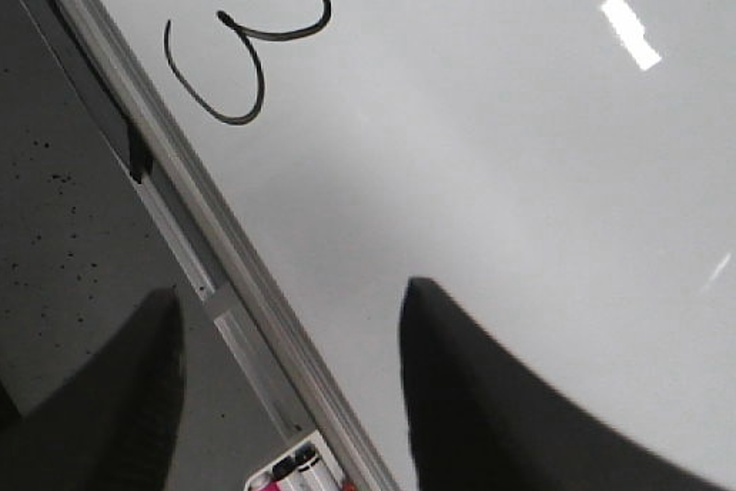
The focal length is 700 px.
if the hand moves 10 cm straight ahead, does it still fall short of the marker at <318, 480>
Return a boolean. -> true
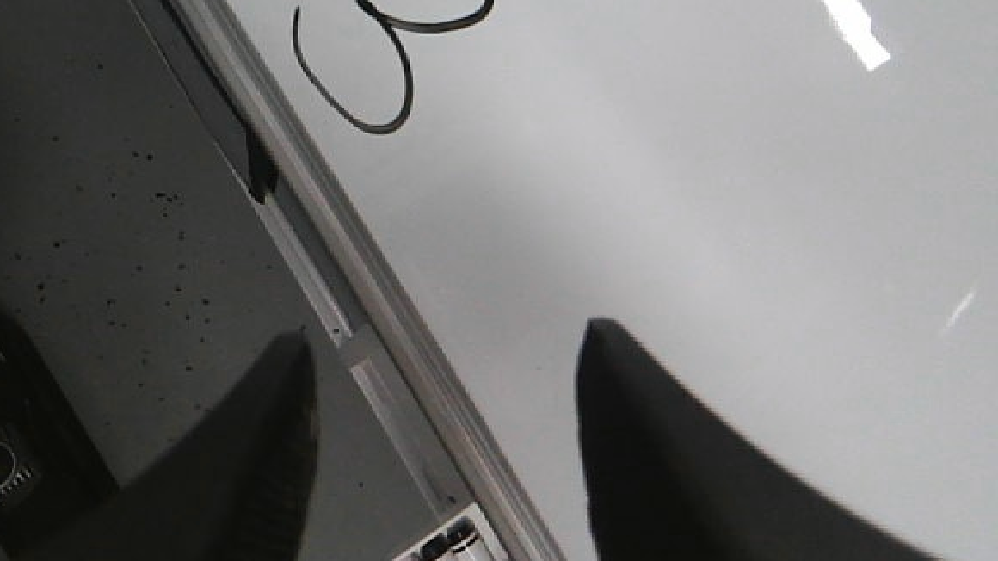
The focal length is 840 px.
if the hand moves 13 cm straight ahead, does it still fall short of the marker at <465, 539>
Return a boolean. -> true
